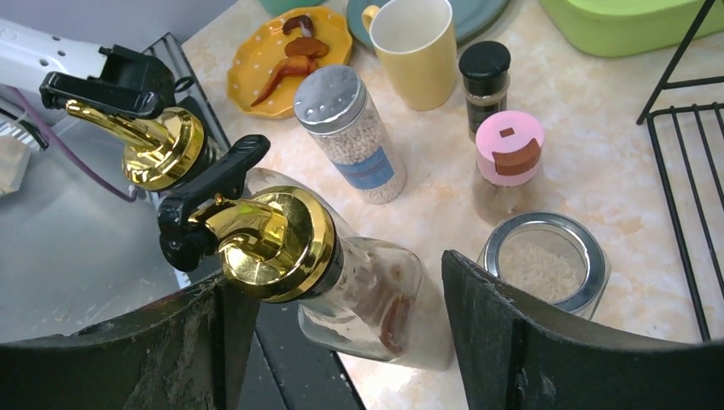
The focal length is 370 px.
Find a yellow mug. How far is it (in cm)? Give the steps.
Pixel: (411, 27)
Opposite edges: (379, 58), (456, 49)
Size in pixels = sqrt((456 - 379)^2 + (58 - 49)^2) = 78 px
True size: about 7.5 cm
Depth = focal length * true size / size in pixels = 370 * 7.5 / 78 = 35.6 cm
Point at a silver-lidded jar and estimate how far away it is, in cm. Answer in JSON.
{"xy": [335, 111], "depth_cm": 27.2}
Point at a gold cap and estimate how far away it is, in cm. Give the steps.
Pixel: (272, 228)
Opposite edges: (223, 269), (322, 205)
Size in pixels = sqrt((322 - 223)^2 + (269 - 205)^2) = 118 px
True size: about 3.3 cm
Depth = focal length * true size / size in pixels = 370 * 3.3 / 118 = 10.3 cm
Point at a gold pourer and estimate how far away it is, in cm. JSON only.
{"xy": [161, 140], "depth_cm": 13.9}
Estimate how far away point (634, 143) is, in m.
0.34
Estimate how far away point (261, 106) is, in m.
0.51
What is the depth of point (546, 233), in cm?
23.4
